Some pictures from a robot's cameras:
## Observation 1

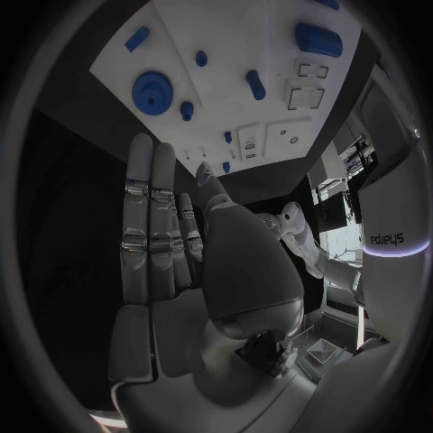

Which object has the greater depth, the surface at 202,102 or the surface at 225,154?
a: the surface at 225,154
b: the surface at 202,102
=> a
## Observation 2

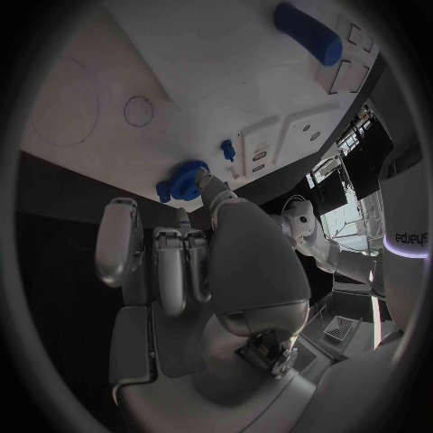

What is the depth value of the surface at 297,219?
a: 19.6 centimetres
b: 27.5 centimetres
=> b
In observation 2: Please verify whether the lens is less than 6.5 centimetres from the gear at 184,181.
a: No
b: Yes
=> a
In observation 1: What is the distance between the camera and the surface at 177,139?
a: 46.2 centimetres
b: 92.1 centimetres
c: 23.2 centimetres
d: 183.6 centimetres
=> c
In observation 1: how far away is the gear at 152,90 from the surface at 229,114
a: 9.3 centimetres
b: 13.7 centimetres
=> b
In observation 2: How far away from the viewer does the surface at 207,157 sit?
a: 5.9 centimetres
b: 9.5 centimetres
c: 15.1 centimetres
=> c
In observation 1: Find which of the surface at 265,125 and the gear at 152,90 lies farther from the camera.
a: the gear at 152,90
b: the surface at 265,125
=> b
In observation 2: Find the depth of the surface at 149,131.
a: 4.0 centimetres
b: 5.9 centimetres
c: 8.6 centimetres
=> c
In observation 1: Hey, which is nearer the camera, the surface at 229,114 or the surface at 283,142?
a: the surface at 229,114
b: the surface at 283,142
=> a
